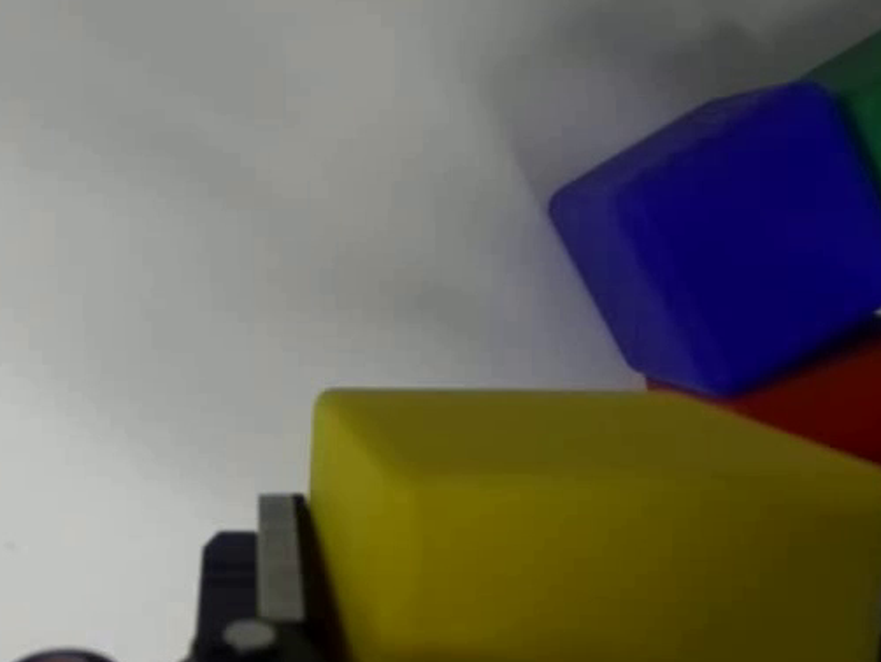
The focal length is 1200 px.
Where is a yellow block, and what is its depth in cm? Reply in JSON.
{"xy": [606, 554], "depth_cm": 11.5}
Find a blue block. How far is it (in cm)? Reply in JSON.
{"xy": [730, 241], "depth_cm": 24.1}
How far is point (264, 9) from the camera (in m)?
0.275
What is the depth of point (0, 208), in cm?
27.8
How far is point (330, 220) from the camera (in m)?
0.284
